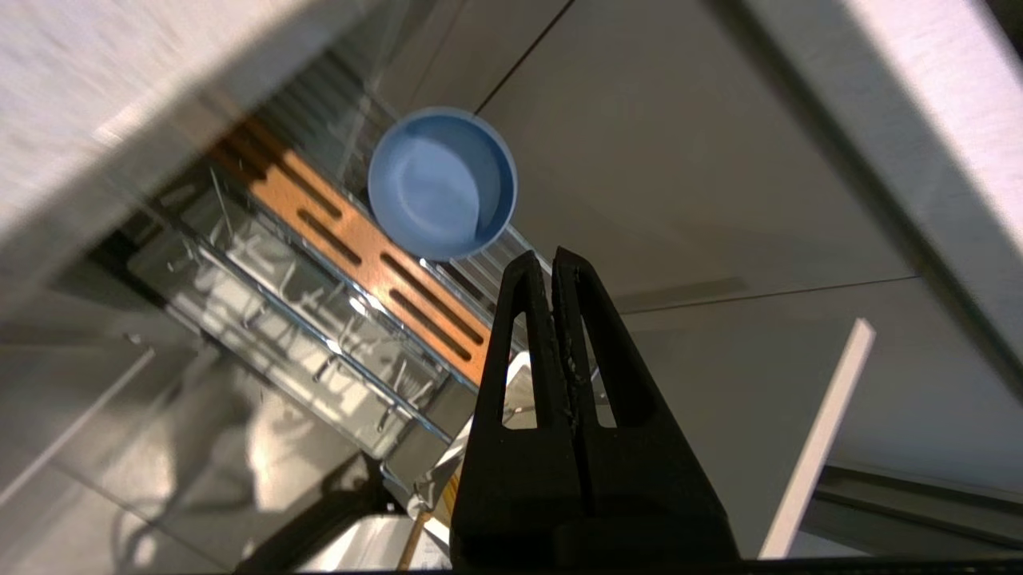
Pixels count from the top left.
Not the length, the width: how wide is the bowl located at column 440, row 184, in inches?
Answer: ~4.9 in
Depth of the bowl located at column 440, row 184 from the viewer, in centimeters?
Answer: ~44.2 cm
